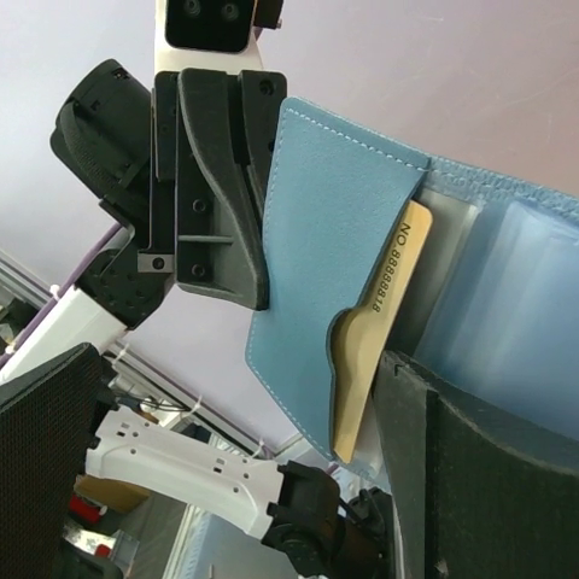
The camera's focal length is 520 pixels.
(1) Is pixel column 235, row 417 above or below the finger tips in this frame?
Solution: below
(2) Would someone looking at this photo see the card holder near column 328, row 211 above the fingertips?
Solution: yes
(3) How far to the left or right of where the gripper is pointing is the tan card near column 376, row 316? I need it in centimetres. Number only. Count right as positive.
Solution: 4
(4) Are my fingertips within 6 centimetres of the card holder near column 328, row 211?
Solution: yes
